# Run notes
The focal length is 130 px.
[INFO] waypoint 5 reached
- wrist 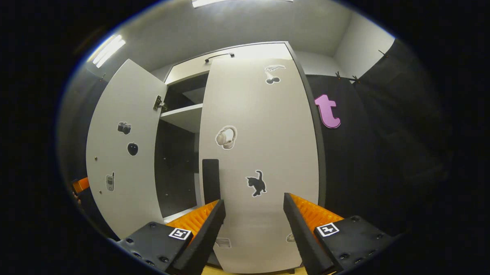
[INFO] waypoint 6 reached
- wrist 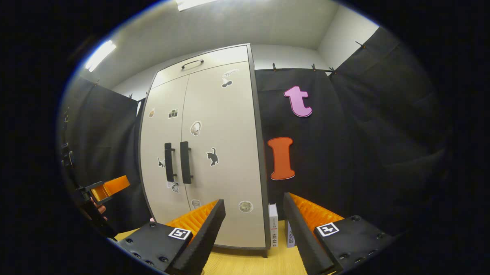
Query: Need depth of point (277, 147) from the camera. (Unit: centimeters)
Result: 86.0
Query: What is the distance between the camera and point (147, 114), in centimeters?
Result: 44.8
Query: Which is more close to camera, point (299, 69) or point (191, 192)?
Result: point (191, 192)
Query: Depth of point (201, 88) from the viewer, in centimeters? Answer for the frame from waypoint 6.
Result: 41.4
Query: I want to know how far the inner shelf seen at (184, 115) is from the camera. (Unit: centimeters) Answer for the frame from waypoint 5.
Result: 41.5
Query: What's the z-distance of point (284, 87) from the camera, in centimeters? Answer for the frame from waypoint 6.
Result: 90.0
